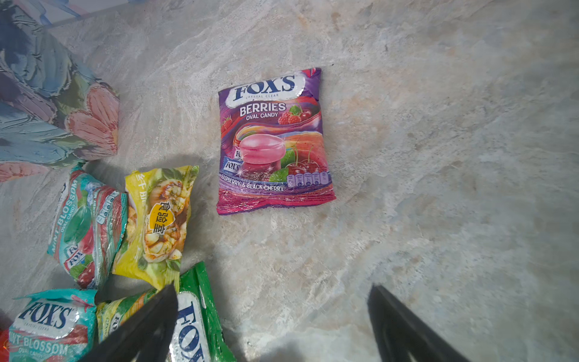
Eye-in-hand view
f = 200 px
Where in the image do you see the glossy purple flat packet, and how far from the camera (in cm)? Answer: (272, 141), 21.2 centimetres
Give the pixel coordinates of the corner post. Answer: corner post not visible
